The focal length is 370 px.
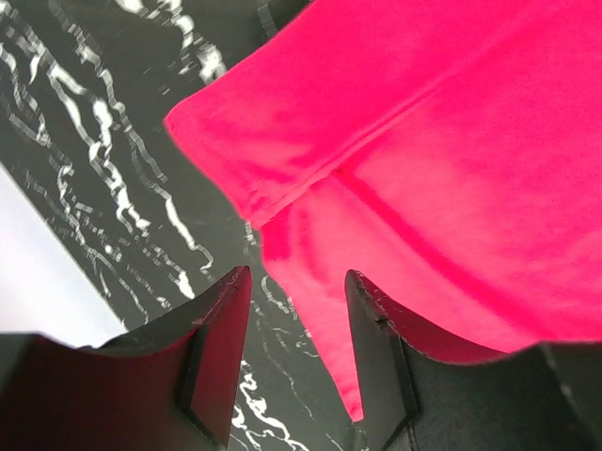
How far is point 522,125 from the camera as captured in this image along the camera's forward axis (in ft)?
0.684

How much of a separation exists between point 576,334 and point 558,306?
0.089ft

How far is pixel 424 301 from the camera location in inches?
10.98

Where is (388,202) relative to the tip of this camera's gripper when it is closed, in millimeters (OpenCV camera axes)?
(61, -37, 102)

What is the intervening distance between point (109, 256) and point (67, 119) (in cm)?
13.0

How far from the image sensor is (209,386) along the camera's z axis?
88 mm

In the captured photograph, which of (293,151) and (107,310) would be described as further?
(107,310)

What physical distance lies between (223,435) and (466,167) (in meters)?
0.200

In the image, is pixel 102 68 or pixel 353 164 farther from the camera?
pixel 102 68

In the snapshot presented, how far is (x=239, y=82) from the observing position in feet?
0.779

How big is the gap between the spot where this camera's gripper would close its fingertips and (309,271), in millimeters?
141

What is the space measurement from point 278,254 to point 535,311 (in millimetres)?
187

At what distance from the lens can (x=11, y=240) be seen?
15.00 inches

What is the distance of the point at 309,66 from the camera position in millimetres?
223

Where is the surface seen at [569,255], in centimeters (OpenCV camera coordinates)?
(17.0, 1.7, 23.1)

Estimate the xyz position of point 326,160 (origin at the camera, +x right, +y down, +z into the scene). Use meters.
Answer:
(0.016, -0.044, 0.236)

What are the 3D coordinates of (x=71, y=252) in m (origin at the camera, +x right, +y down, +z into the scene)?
(-0.234, 0.024, 0.369)

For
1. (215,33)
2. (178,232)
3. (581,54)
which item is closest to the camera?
(581,54)

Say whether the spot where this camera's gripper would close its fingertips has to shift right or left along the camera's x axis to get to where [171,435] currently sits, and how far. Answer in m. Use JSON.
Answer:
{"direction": "left", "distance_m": 0.023}

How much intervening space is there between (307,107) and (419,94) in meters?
0.068

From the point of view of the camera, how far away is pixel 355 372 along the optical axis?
33.2cm

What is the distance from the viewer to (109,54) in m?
0.263

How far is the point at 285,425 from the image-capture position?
0.396 meters

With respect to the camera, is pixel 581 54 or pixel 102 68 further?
pixel 102 68

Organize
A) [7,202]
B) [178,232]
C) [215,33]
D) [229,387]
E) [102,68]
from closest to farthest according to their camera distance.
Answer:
[229,387], [215,33], [102,68], [178,232], [7,202]

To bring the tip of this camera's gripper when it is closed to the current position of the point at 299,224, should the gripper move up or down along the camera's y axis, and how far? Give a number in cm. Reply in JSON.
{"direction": "up", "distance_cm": 2.3}
